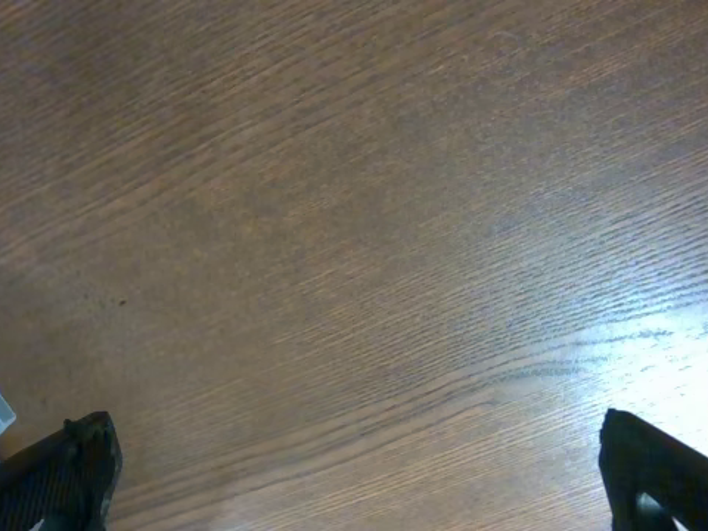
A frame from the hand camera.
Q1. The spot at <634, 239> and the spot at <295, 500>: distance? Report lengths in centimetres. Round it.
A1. 23

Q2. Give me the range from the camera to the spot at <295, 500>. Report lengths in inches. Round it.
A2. 11

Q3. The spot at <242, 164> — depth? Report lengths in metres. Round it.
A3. 0.23

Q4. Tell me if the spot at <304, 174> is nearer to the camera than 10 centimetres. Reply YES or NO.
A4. NO

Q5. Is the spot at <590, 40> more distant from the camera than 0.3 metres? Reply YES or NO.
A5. NO

